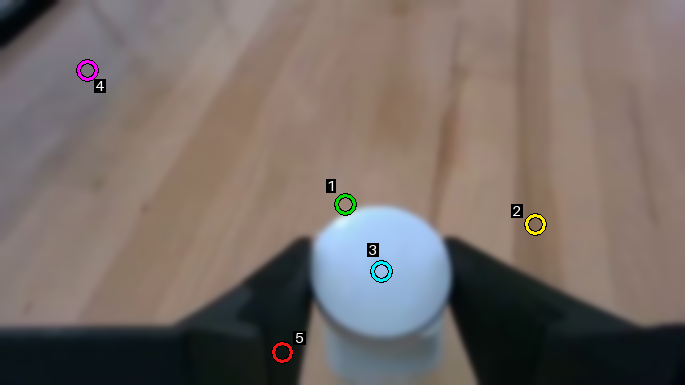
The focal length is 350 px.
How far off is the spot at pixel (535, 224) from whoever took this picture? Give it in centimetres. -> Roughly 19.3 centimeters.
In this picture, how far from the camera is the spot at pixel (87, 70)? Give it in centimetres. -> Roughly 33.8 centimeters.
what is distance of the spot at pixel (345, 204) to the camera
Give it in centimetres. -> Roughly 21.6 centimeters.
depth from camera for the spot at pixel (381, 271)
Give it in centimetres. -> Roughly 9.4 centimeters.
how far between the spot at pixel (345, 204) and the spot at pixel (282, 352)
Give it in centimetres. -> Roughly 14.8 centimeters.
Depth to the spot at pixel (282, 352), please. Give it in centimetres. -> Roughly 7.1 centimeters.
